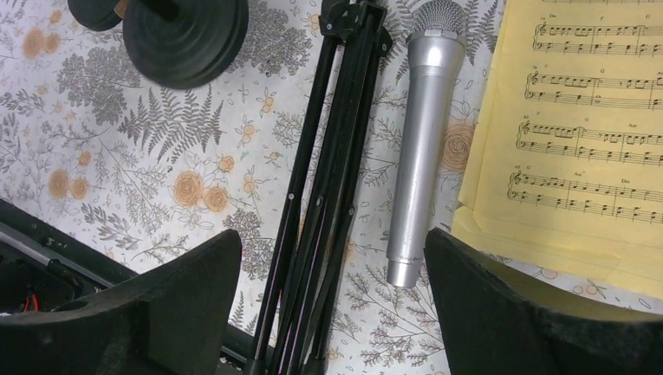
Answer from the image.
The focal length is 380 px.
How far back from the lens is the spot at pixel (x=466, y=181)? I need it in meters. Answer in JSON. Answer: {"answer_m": 0.311}
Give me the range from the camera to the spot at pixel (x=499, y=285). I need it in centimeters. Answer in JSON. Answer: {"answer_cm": 8.7}
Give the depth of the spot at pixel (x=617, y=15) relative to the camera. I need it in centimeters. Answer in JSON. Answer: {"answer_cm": 28.7}
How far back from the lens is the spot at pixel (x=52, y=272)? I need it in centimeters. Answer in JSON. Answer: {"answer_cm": 47.5}
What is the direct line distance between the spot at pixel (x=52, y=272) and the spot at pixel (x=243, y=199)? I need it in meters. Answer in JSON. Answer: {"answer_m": 0.294}
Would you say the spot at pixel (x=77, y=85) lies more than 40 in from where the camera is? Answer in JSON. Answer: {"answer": false}
